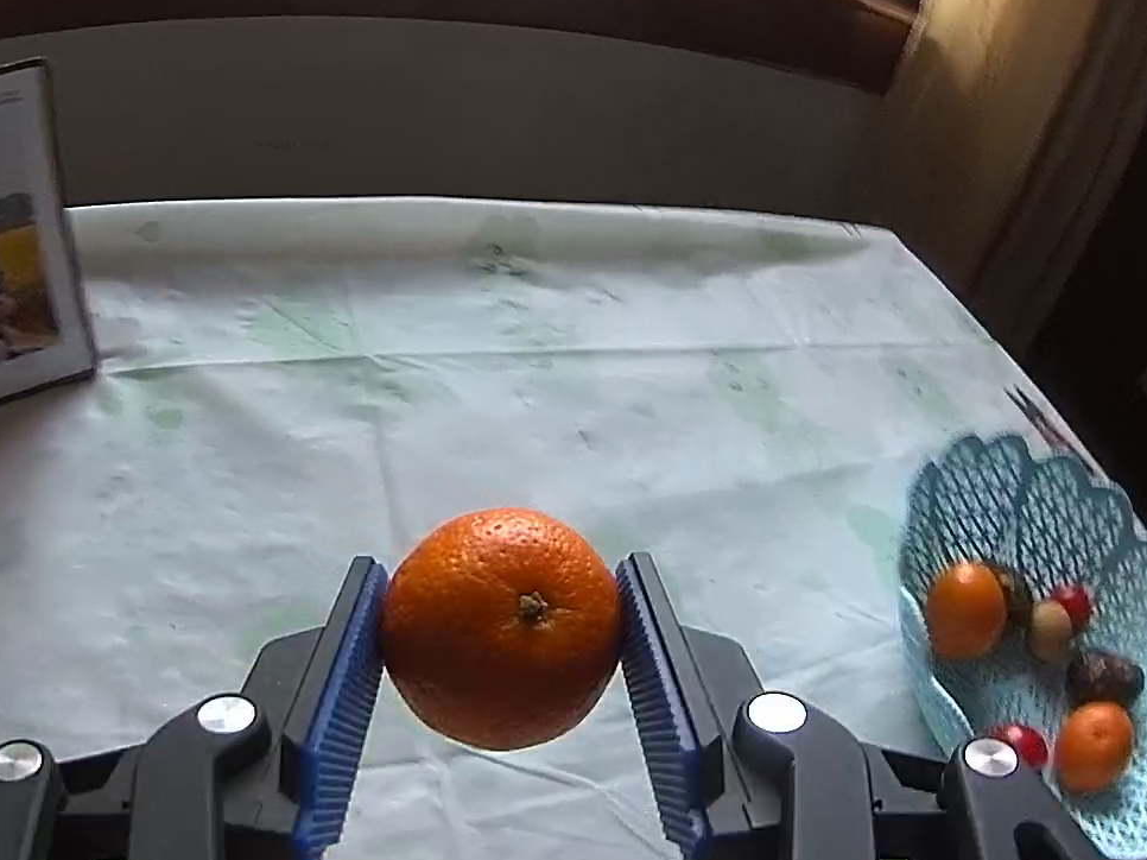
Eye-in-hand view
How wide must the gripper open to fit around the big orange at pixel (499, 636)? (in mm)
37 millimetres.

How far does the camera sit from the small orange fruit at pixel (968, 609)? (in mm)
244 millimetres.

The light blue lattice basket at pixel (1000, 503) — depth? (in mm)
300 millimetres.

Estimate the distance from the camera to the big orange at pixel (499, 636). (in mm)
101 millimetres.

